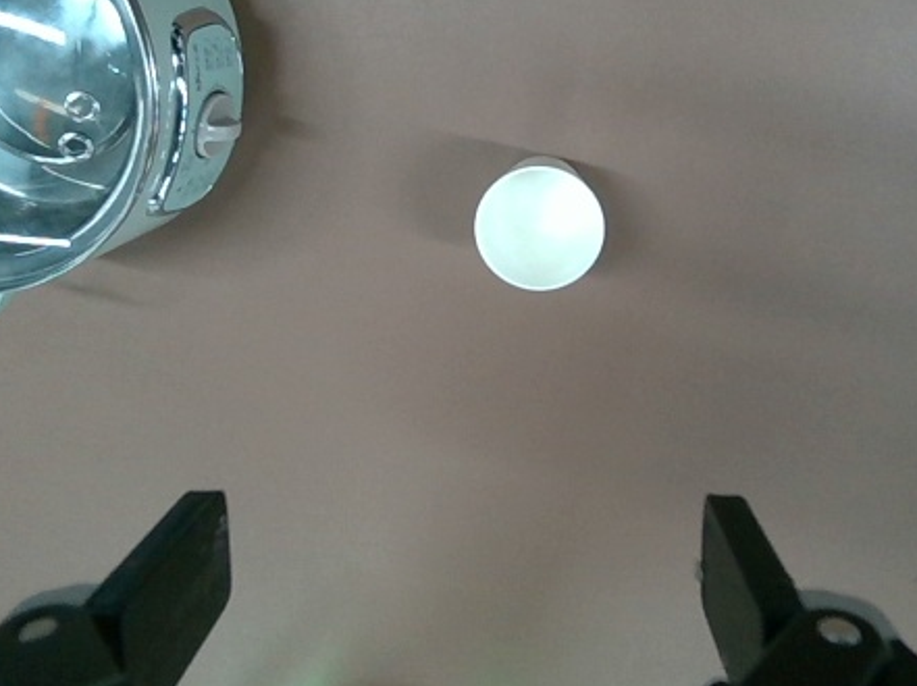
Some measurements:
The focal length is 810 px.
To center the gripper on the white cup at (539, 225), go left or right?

right

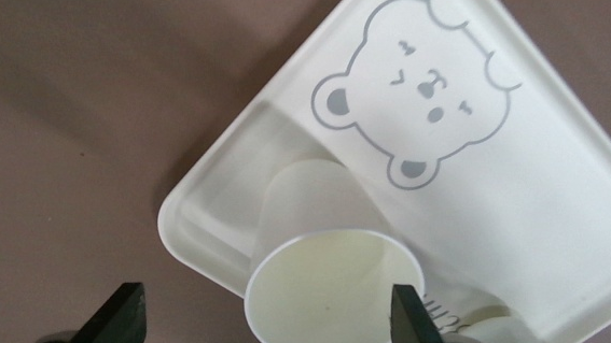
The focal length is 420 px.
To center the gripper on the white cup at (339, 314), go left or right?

right

